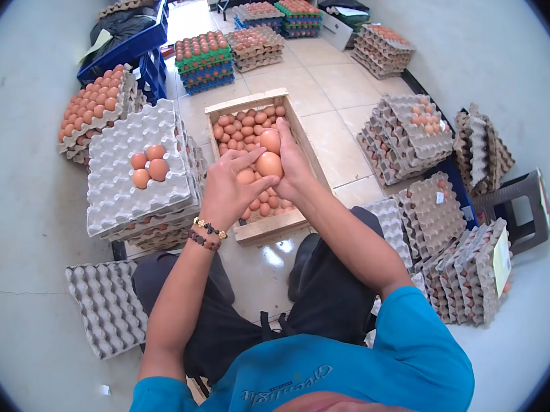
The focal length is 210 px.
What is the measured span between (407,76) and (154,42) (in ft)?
5.496

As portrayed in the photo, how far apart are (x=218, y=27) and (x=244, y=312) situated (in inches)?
82.49

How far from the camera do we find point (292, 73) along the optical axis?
1114 millimetres

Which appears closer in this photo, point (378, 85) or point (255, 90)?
point (255, 90)

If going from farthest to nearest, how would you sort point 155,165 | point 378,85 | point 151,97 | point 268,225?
point 378,85 → point 151,97 → point 268,225 → point 155,165

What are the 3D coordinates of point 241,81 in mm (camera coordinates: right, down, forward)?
(-191, -718, 1058)

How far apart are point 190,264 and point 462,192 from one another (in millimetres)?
1117

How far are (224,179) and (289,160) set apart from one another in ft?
0.343

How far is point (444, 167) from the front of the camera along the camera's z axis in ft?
2.545

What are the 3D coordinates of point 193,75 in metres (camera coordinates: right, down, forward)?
(-0.420, -0.679, 0.884)

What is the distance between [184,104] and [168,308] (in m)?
1.091

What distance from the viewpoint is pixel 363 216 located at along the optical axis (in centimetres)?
42.5

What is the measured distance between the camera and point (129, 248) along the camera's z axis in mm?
785

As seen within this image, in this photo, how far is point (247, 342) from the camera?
0.398m

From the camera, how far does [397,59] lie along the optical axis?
101.0 centimetres

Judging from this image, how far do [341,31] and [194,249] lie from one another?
1.682 metres

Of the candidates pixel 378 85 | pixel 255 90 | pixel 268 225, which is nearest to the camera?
pixel 268 225

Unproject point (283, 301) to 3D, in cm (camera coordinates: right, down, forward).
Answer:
(3.3, 37.0, 76.4)

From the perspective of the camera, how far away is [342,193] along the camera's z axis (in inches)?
34.53

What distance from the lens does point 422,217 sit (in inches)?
26.86

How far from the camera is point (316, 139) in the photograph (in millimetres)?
987

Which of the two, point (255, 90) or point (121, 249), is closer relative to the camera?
point (121, 249)

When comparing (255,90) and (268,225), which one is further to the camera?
(255,90)
